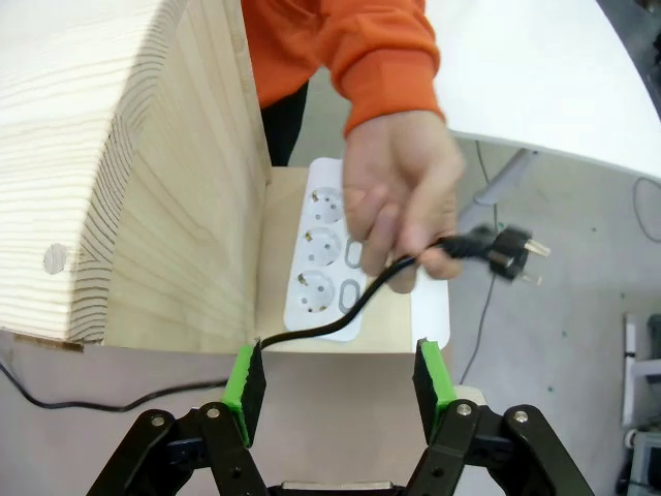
> Estimate the distance that separates the white table at x=537, y=72 and the white power strip at x=328, y=253. (in centimetres)
roughly 56.2 centimetres
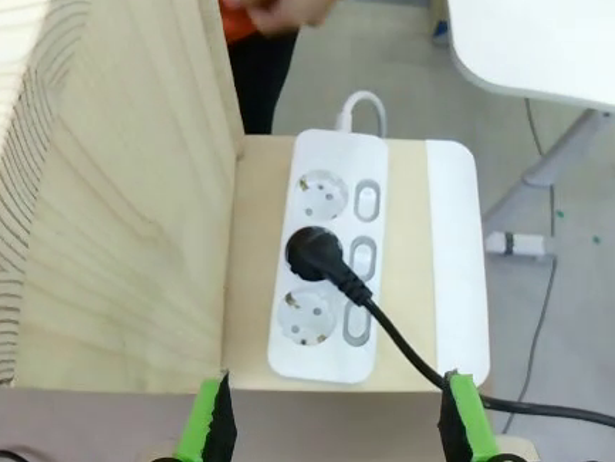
> Estimate the distance that separates pixel x=405, y=91 and the white power strip at x=333, y=358. (in centimetres)
roughly 141.6 centimetres
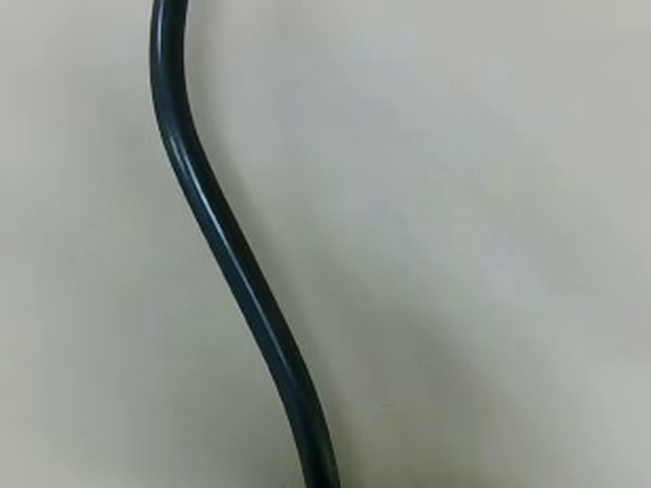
> Estimate the distance that separates pixel x=320, y=89 and pixel x=41, y=250. (in centimetres)
roughly 7.0 centimetres
